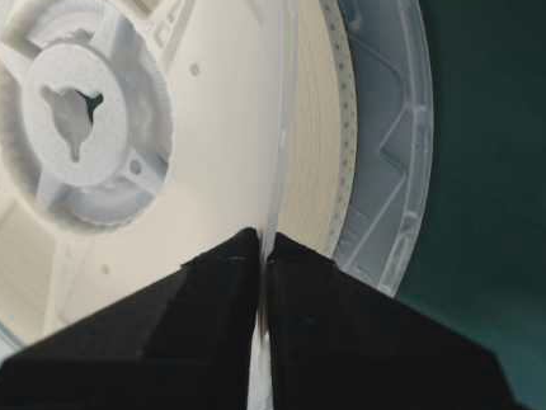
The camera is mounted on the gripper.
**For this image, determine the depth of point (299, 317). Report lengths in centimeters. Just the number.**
10.1

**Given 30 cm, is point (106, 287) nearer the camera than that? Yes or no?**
yes

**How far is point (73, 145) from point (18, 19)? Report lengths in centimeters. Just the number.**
3.4

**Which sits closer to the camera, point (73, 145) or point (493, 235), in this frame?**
point (493, 235)

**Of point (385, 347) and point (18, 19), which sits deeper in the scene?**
point (18, 19)

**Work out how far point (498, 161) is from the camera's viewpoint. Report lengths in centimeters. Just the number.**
15.7

